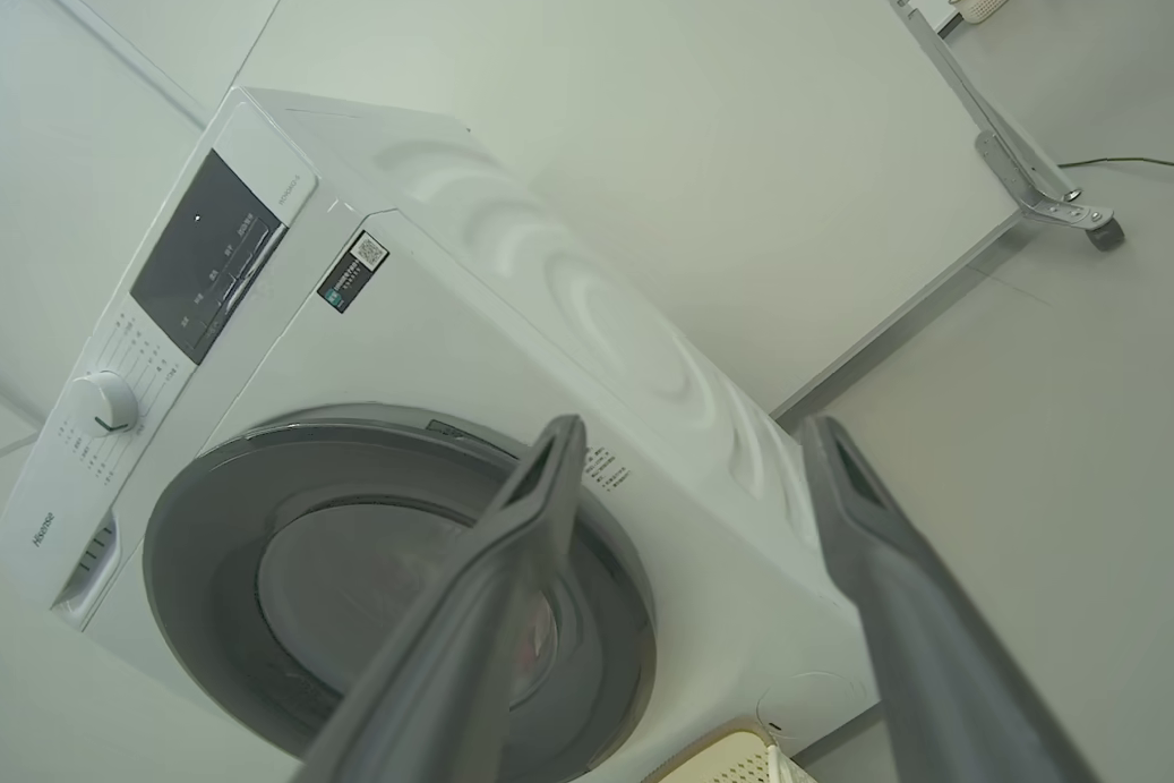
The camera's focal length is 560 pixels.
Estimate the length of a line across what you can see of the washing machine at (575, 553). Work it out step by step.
Actual span ≈ 79.3 cm
Edge pixels: (116, 292), (856, 713)
Apparent span = √((856 - 116)² + (713 - 292)²) = 851 px
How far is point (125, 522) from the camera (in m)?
0.496
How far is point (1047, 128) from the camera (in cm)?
120.9
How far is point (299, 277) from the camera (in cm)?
40.3
